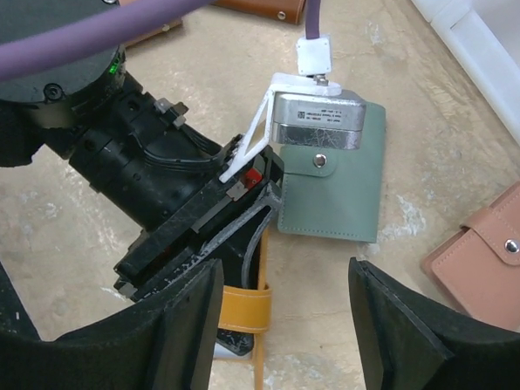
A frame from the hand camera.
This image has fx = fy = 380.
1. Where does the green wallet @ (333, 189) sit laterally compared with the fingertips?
3.4 cm to the right.
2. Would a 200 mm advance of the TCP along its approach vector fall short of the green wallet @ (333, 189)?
Nope.
